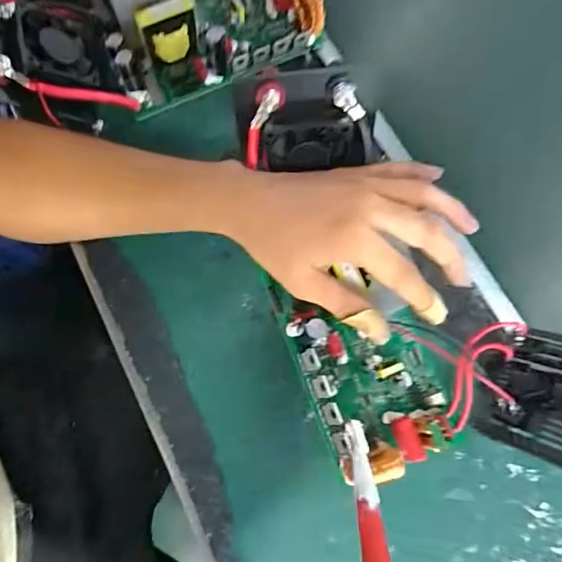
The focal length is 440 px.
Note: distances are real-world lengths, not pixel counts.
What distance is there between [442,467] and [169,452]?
7.69 inches

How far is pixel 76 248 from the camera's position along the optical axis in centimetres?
34.4

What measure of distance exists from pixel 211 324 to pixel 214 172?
11.8 cm

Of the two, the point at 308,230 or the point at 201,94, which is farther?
the point at 201,94

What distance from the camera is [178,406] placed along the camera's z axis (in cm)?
31.9

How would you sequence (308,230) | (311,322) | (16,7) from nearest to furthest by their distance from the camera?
(308,230), (311,322), (16,7)

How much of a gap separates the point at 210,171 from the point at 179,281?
96mm

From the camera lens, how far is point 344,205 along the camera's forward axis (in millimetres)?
275

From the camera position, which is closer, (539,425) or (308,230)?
(308,230)

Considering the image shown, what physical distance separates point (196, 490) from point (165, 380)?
0.264 ft

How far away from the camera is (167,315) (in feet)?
1.135

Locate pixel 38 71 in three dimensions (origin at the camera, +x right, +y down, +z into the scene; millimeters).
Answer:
(-191, -165, 327)

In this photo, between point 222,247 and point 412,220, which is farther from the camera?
point 222,247

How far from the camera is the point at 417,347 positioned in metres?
0.340

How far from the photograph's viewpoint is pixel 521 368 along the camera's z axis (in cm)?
30.9

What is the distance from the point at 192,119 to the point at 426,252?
9.16 inches

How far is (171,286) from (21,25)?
0.238 meters

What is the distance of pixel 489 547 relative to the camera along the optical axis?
31.4 cm

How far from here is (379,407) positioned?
32.8 cm

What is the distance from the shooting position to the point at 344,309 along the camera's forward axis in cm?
28.2

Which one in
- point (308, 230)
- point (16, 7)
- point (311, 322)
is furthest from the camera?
point (16, 7)

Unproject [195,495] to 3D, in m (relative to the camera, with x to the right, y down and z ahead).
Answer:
(-0.061, 0.152, 0.306)

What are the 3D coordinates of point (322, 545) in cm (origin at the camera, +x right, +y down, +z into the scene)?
(2.6, 17.5, 29.4)
